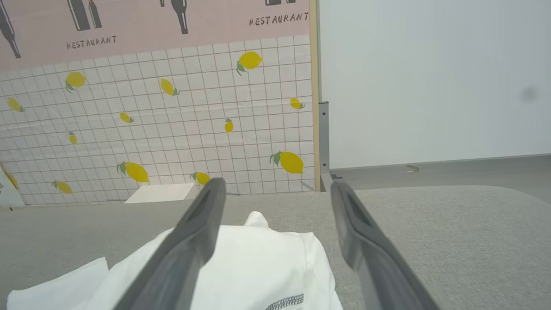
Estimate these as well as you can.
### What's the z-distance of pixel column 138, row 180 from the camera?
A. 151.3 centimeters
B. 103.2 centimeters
B.

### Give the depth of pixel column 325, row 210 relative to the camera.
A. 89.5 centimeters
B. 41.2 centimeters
B.

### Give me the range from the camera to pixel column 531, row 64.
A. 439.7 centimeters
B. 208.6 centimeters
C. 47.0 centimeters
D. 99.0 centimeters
D.

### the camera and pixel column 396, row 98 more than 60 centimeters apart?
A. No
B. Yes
B.

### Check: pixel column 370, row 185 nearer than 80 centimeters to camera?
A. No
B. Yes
A.

